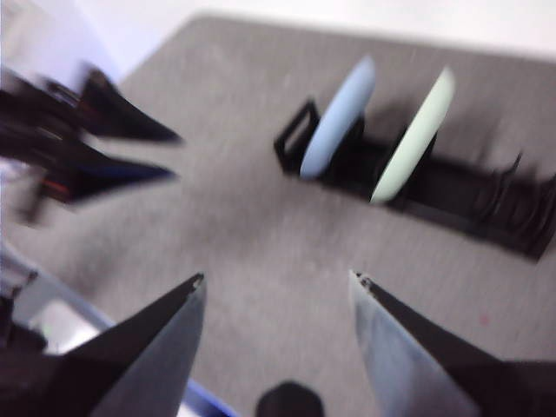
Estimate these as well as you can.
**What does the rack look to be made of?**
It looks like black plastic or black-coated metal.

**How far away does the rack at <470, 200> sit from the point where this was shot?**
56.7 cm

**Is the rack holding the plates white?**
No, the rack holding the plates is black.

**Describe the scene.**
A black rack on a speckled grey surface holds a pale blue plate and a pale green one, both standing on edge. A blurry dark gripper-like object reaches in from the left. Two gripper fingers show at the bottom of the view.

